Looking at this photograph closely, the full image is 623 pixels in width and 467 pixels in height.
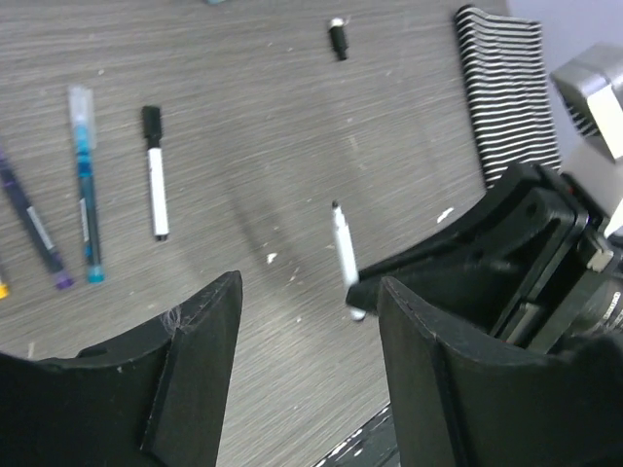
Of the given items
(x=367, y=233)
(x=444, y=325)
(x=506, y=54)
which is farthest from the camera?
(x=506, y=54)

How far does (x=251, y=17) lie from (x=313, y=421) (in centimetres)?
38.0

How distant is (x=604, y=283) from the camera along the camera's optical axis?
0.174 meters

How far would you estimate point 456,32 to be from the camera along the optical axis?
503 mm

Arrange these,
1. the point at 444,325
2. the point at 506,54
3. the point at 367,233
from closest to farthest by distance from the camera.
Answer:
the point at 444,325 → the point at 367,233 → the point at 506,54

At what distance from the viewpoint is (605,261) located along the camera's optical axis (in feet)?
0.502

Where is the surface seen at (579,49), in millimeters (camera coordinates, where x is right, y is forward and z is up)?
(400, 562, 278)

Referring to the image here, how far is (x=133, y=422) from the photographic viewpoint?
0.218 ft

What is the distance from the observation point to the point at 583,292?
0.546 ft

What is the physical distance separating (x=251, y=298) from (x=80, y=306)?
0.128 metres

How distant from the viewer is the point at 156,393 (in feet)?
0.247

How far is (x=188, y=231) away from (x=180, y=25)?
174 mm

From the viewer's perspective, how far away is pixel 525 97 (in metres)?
0.559

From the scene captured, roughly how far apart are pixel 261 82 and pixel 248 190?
104 mm

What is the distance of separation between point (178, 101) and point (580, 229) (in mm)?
291

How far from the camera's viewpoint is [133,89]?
29.5cm

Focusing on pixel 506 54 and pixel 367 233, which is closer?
pixel 367 233

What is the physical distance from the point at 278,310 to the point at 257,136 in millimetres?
158

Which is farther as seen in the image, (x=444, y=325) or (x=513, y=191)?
(x=513, y=191)

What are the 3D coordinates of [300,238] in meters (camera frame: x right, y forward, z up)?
(-0.011, 0.358, -0.003)

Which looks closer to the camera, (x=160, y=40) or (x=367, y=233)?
(x=160, y=40)

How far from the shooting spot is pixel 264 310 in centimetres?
33.4

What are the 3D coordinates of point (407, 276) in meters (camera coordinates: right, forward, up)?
(0.052, 0.208, -0.023)
